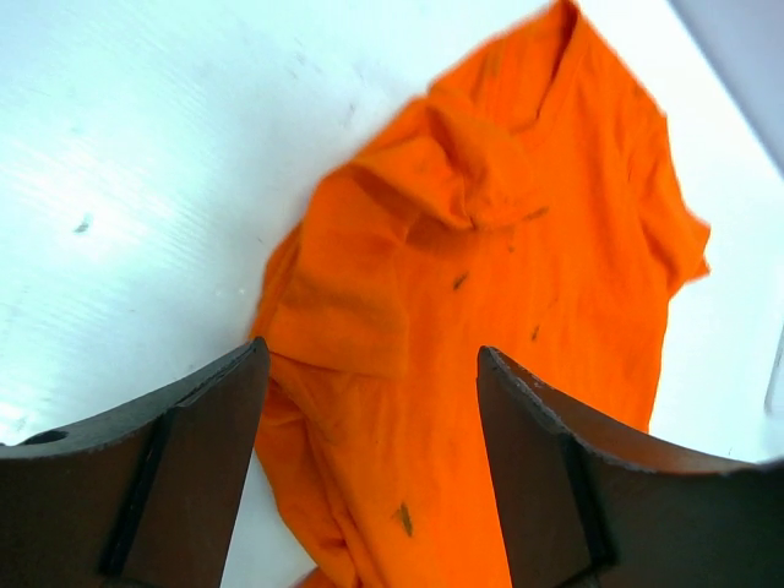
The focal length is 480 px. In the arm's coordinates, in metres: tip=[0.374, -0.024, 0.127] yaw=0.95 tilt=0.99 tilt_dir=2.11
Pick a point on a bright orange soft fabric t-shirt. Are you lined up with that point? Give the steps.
Bright orange soft fabric t-shirt: pixel (512, 217)
Where the gripper would land if lowered straight down: (279, 332)
Gap right in the picture ≈ 0.104 m
Gap up in the picture ≈ 0.058 m
Picture right, in the arm's axes = (cos(yaw), sin(yaw)) = (cos(0.95), sin(0.95)) = (0.582, 0.813)
Picture up, in the arm's axes = (-sin(yaw), cos(yaw)) = (-0.813, 0.582)
Move = gap right × picture right + gap up × picture up = 0.104 × (0.582, 0.813) + 0.058 × (-0.813, 0.582) = (0.013, 0.118) m
New position = tip + move = (0.374, -0.024) + (0.013, 0.118) = (0.387, 0.094) m
Length of the move = √(0.013² + 0.118²) = 0.119 m
Lined up (within 0.02 m)? 0.119 ≥ 0.02, so no
